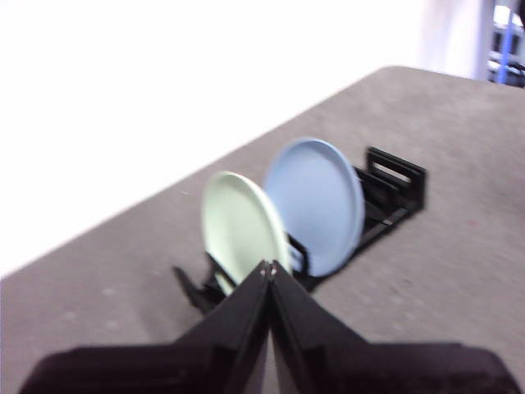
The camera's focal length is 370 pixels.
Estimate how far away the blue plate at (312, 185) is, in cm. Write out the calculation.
Physical span ≈ 18.8 cm
Opposite edges: (291, 144), (349, 255)
Span in the image = sqrt((349 - 291)^2 + (255 - 144)^2) = 125 px
Distance from the camera = focal length * physical span / span in the image = 370 * 18.8 / 125 = 55.6 cm
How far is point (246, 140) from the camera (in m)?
0.92
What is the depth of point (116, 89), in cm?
69.9
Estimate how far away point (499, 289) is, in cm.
48.2
